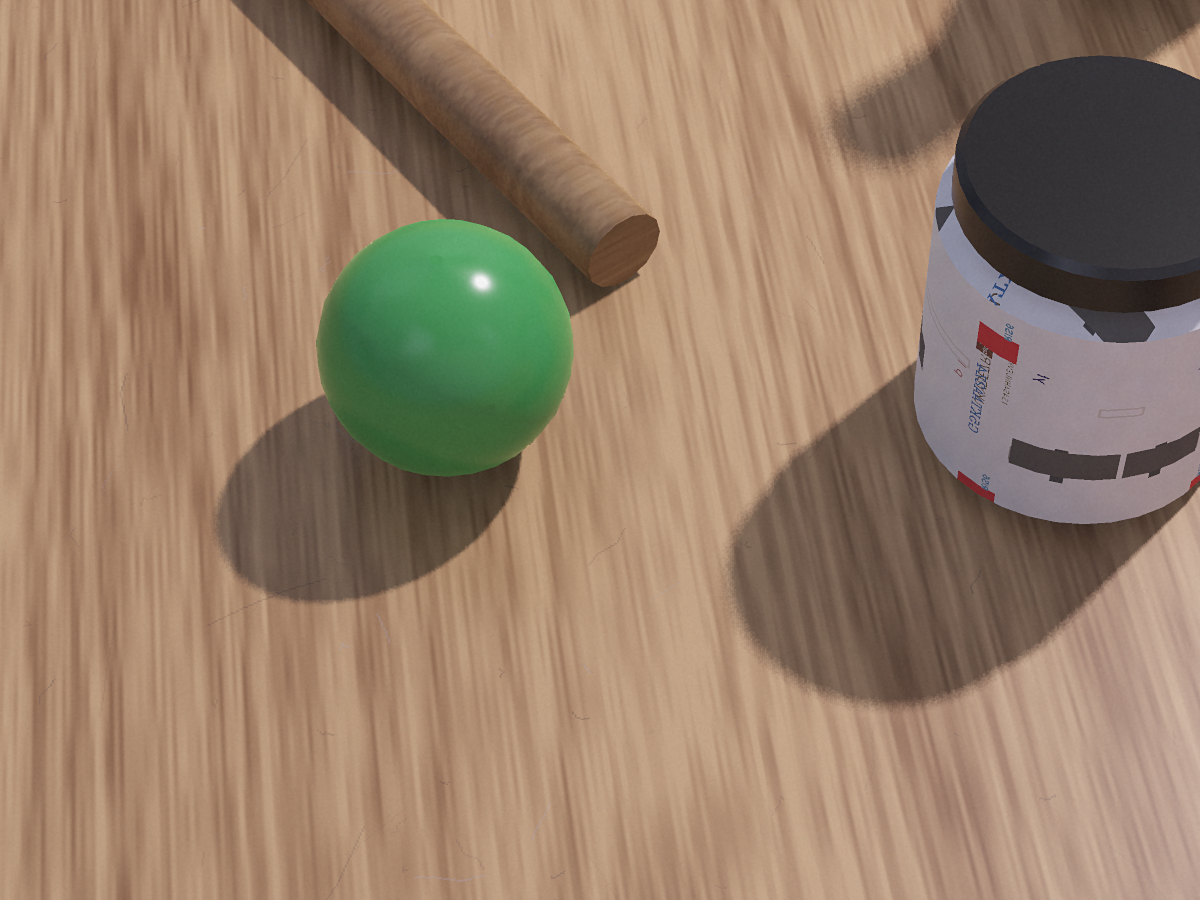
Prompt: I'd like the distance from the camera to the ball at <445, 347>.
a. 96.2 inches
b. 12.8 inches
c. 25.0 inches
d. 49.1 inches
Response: c.

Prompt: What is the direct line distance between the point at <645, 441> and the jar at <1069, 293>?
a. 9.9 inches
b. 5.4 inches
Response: b.

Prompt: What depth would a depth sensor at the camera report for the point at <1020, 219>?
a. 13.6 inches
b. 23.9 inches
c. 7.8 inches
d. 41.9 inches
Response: b.

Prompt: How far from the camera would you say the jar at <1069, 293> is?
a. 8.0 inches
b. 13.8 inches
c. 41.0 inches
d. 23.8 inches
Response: d.

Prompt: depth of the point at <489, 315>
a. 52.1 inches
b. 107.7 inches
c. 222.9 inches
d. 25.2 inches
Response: d.

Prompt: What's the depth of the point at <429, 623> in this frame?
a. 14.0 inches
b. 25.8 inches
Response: b.

